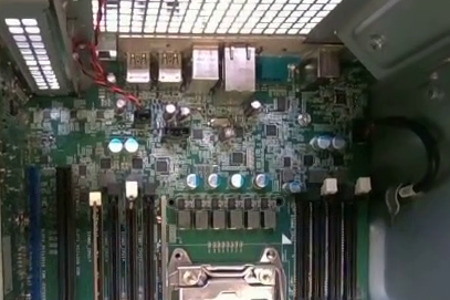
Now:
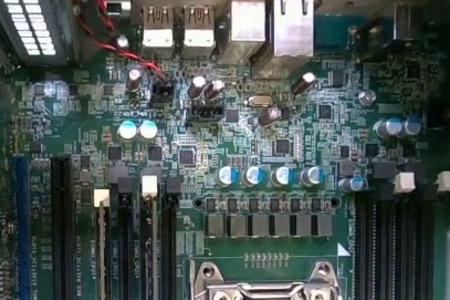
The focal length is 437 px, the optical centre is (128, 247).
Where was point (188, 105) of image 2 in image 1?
[163, 126]
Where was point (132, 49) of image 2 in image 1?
[118, 83]
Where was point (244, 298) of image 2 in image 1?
[207, 276]
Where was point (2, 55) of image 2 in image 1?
[20, 92]
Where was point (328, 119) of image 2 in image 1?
[274, 135]
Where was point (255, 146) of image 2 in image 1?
[216, 158]
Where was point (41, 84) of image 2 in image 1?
[48, 110]
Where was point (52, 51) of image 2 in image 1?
[57, 86]
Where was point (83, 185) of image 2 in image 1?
[81, 188]
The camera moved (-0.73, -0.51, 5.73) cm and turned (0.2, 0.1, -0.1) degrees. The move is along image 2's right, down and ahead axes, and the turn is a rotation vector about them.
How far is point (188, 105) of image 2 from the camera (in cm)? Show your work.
In image 1: (163, 126)
Lens distortion: small
Without the rotation = (163, 126) rotated by (-0.2, -0.1, 0.1) degrees = (162, 128)
Disparity in x = 162 − 188 = -26 px
Pixels from centre = 162 − 128 = 34 px
Depth = (focal length × move right − pixels from centre × move ahead) / disparity = (437 × (-0.73) − 34 × 5.73) / (-26) = (-319.01 − 194.82) / (-26) = -513.83 / (-26) = 19.8 cm
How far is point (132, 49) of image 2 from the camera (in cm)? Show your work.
In image 1: (118, 83)
Lens distortion: small
Without the rotation = (118, 83) rotated by (-0.2, -0.1, 0.1) degrees = (118, 85)
Disparity in y = 85 − 49 = 36 px
Pixels from centre = 85 − 247 = -162 px
Depth = (focal length × move down − pixels from centre × move ahead) / disparity = (437 × (-0.51) − (-162) × 5.73) / 36 = (-222.87 − (-928.26)) / 36 = 705.39 / 36 = 19.6 cm
